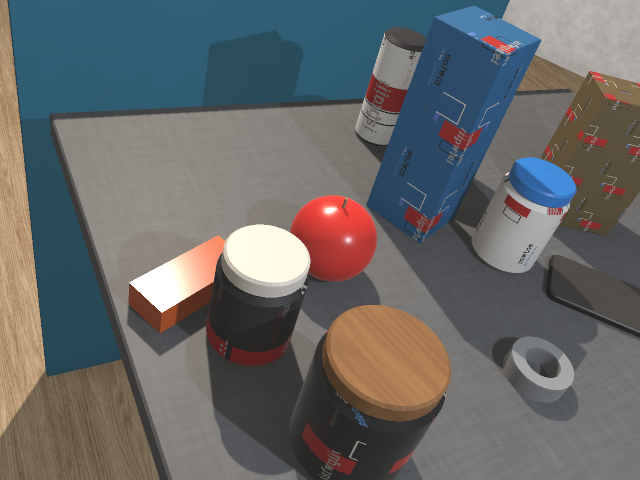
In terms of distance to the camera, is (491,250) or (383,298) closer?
(383,298)

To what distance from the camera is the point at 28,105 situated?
0.864m

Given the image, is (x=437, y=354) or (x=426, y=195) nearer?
(x=437, y=354)

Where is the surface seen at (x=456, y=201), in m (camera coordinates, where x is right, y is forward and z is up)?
(0.145, 0.651, 0.041)

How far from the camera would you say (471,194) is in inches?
28.76

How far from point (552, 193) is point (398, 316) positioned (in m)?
0.250

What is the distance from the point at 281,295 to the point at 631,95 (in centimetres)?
44.8

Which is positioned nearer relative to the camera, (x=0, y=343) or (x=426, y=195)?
(x=426, y=195)

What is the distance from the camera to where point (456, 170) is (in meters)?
0.584

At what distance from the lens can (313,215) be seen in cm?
52.7

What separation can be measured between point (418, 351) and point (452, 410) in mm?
131

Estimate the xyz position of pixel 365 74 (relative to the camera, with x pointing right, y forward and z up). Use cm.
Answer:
(8.2, 110.5, 29.8)

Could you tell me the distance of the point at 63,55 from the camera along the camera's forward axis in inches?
33.00

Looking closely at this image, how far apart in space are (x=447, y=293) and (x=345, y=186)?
0.565 feet

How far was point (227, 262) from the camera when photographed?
1.388 feet

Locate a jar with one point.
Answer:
[523,215]

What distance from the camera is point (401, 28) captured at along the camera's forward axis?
0.705 metres

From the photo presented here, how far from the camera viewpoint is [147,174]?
61.9cm

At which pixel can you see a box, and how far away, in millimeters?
(449, 118), 557 millimeters
